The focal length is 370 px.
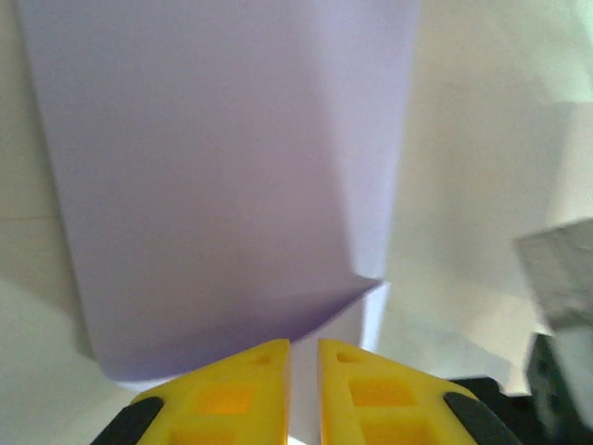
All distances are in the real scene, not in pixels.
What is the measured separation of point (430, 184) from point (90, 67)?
0.426 ft

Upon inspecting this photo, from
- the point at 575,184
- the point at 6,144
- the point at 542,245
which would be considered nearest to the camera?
the point at 6,144

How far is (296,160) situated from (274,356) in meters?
0.06

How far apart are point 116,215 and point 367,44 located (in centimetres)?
9.0

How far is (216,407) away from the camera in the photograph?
0.07 metres

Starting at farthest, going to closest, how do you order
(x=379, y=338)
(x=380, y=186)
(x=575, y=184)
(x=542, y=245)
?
(x=575, y=184)
(x=379, y=338)
(x=380, y=186)
(x=542, y=245)

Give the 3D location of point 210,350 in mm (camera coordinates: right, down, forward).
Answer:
(-25, 37, 105)

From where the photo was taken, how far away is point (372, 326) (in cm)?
15.3

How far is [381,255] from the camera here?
145 mm

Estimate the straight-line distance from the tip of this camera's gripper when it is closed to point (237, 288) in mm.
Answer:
27

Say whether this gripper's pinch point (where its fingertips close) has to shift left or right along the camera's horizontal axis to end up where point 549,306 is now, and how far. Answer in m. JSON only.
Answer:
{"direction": "right", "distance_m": 0.058}

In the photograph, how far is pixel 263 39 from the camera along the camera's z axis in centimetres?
9.3

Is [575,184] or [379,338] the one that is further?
[575,184]

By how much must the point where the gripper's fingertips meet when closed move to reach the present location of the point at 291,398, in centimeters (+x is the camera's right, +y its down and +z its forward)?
(-0.4, 2.8, 3.7)

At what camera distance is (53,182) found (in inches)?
2.83

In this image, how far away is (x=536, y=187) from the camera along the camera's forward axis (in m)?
0.23

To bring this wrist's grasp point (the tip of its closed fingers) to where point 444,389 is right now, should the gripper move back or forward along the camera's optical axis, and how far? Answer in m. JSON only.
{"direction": "back", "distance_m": 0.029}

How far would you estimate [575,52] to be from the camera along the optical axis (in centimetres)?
22.2

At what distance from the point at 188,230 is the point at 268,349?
0.04 metres

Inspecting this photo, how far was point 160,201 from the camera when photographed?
86mm

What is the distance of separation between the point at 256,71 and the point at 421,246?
0.11 metres

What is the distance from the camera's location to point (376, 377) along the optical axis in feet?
0.23

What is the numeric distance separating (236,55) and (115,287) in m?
0.06

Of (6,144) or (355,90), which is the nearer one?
(6,144)

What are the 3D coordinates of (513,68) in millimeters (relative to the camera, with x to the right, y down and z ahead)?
(107, -76, 178)

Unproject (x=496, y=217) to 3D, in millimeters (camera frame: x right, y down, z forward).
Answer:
(113, -3, 205)

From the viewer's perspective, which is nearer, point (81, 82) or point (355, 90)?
point (81, 82)
